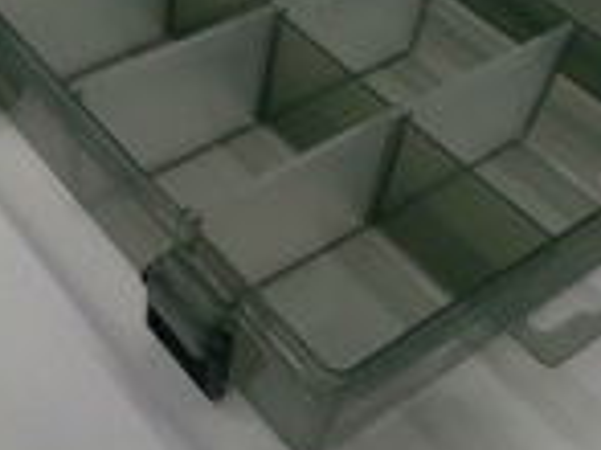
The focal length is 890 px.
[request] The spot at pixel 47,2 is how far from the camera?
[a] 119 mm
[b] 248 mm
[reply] b
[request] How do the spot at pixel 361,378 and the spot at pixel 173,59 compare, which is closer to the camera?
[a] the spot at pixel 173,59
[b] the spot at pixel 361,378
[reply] b
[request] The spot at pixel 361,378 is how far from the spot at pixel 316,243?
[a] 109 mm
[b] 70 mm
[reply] b
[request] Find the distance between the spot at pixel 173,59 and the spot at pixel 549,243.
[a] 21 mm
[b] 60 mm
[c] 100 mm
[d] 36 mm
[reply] c
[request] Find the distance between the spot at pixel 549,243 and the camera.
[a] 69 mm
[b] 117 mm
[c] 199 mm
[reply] c
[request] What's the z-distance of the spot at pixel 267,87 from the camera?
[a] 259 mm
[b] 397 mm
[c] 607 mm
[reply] a
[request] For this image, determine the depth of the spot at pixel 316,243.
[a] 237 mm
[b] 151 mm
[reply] a
